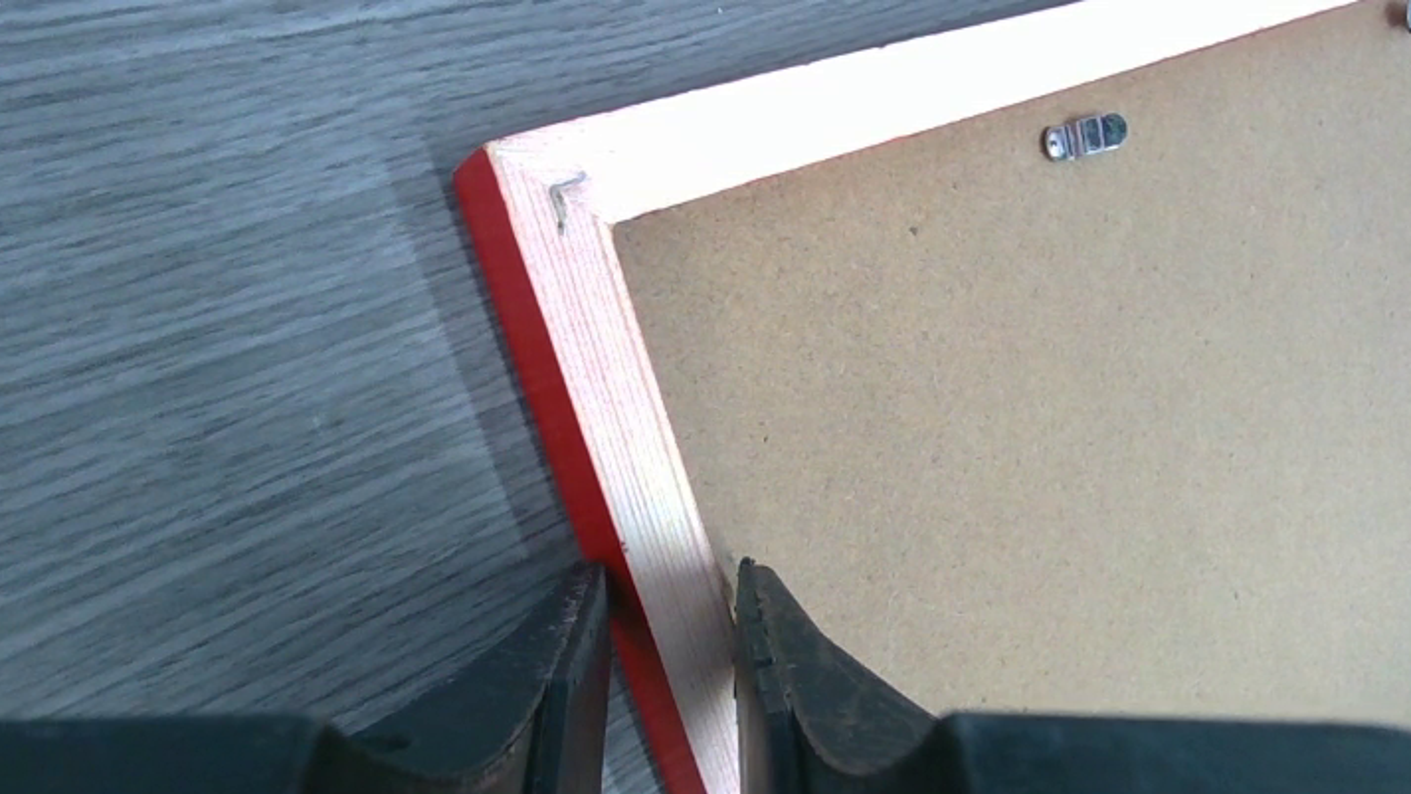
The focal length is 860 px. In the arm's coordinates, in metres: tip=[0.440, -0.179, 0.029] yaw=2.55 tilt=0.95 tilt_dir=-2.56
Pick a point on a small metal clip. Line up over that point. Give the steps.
Small metal clip: pixel (1097, 133)
Going straight down, the gripper lands at: (666, 583)
Offset right in the image ≈ 0.102 m
Offset up in the image ≈ 0.094 m
Image right, in the arm's axes = (cos(yaw), sin(yaw)) = (cos(2.55), sin(2.55)) = (-0.830, 0.558)
Image up, in the arm's axes = (-sin(yaw), cos(yaw)) = (-0.558, -0.830)
Move = offset right × image right + offset up × image up = 0.102 × (-0.830, 0.558) + 0.094 × (-0.558, -0.830) = (-0.137, -0.021) m
Goal = tip + move = (0.440, -0.179) + (-0.137, -0.021) = (0.303, -0.200) m
Length of the move = √((-0.137)² + (-0.021)²) = 0.139 m
Already lined up (within 0.02 m)? 0.139 ≥ 0.02, so no
